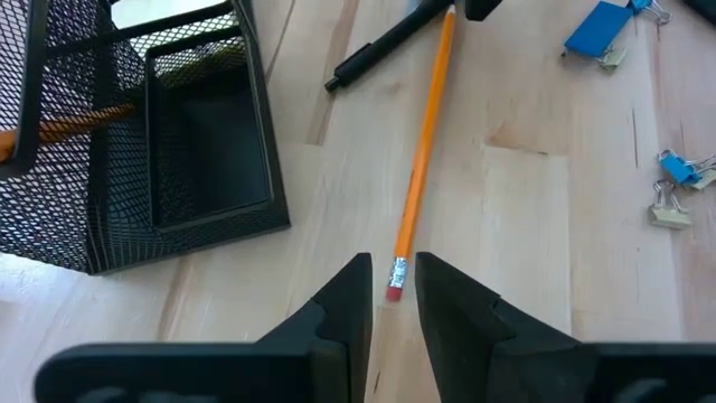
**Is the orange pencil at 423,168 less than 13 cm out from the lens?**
no

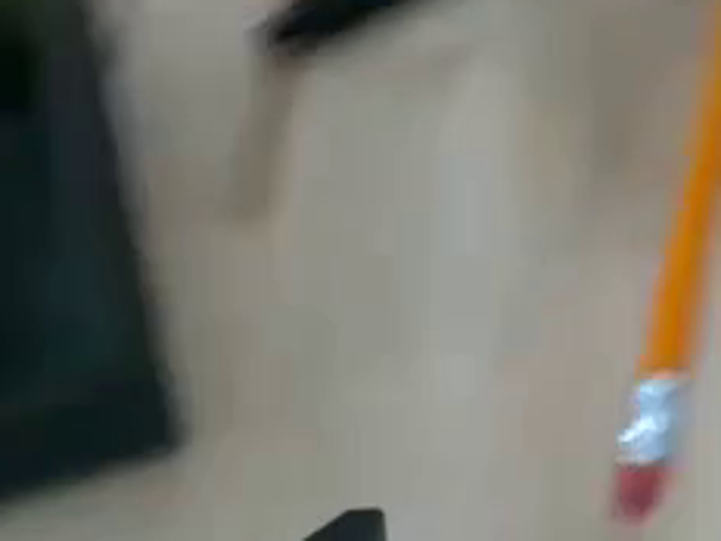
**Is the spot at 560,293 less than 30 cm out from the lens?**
yes

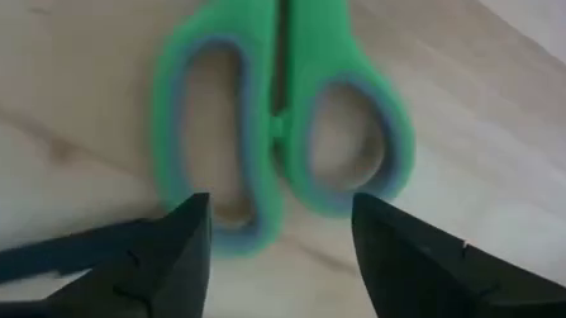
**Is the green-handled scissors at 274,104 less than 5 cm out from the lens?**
no

